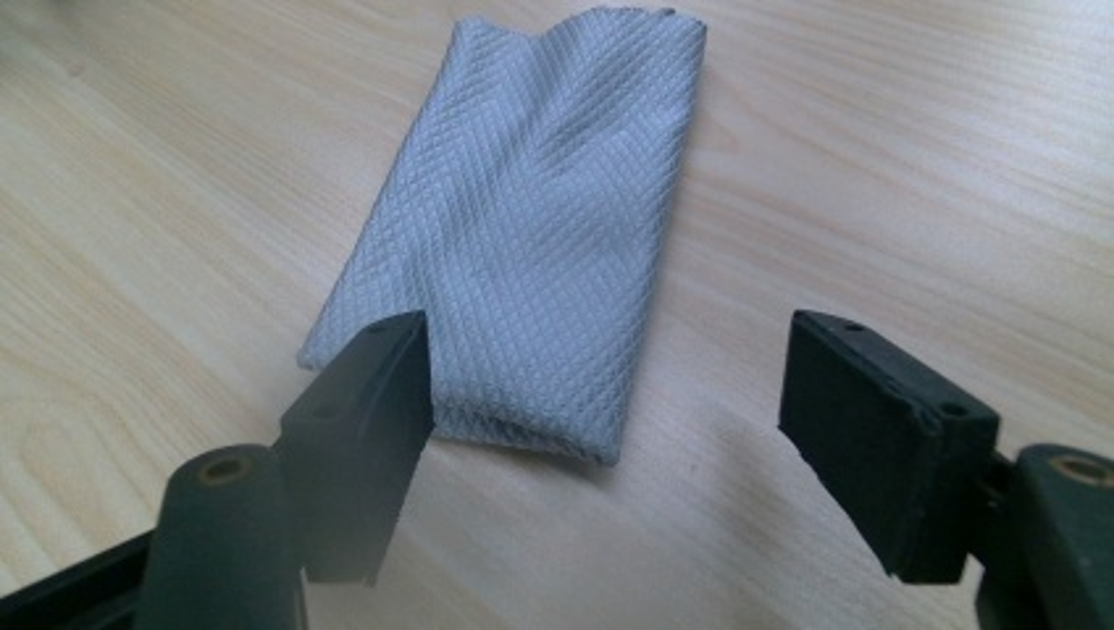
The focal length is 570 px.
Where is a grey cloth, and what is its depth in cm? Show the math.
Position in the image: (508, 242)
Edge pixels: (384, 187), (659, 245)
Size in pixels = sqrt((659 - 384)**2 + (245 - 187)**2) = 281 px
Actual size ~ 7.3 cm
Distance = focal length * actual size / size in pixels = 570 * 7.3 / 281 = 14.8 cm
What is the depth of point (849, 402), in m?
0.079
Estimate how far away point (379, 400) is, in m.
0.071
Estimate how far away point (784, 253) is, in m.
0.143
